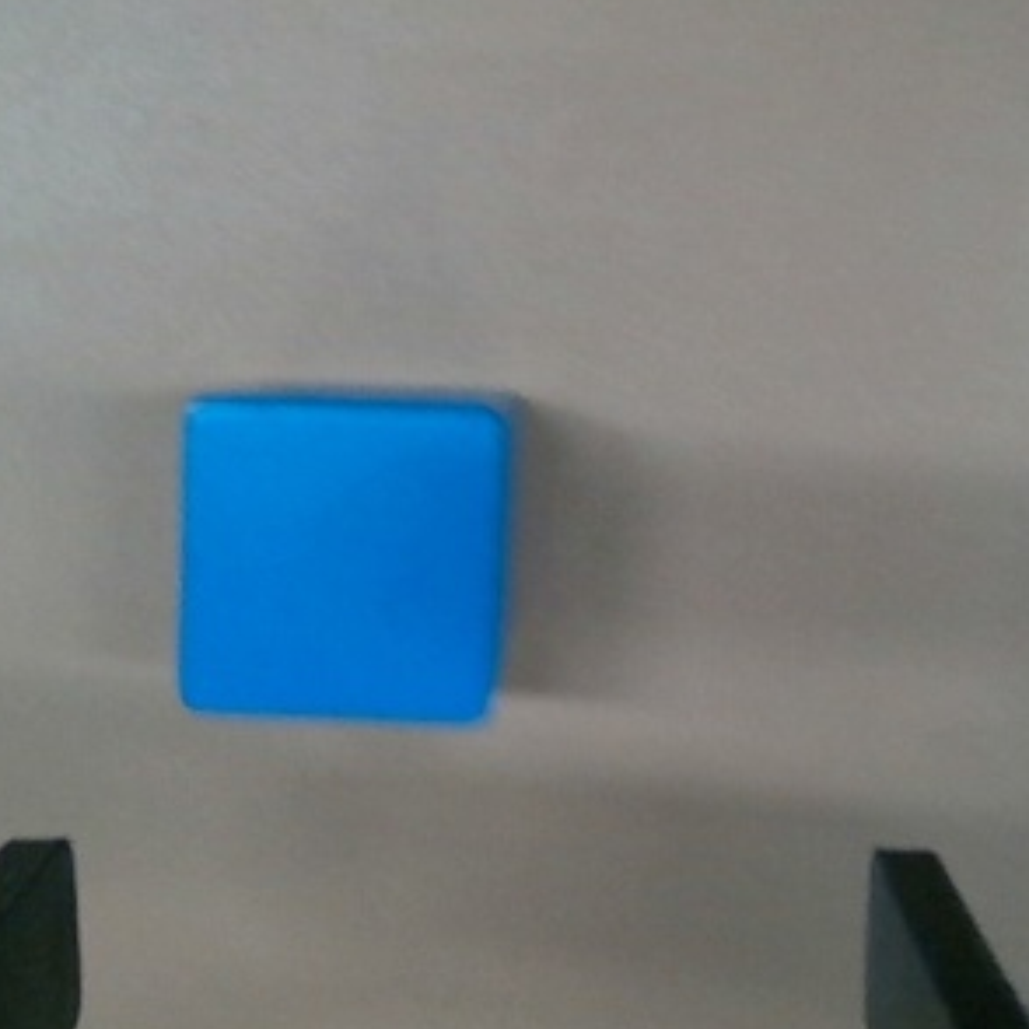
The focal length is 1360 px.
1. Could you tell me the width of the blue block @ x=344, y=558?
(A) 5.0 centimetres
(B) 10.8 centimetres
(A)
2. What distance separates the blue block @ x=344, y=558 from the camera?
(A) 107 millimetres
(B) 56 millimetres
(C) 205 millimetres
(C)
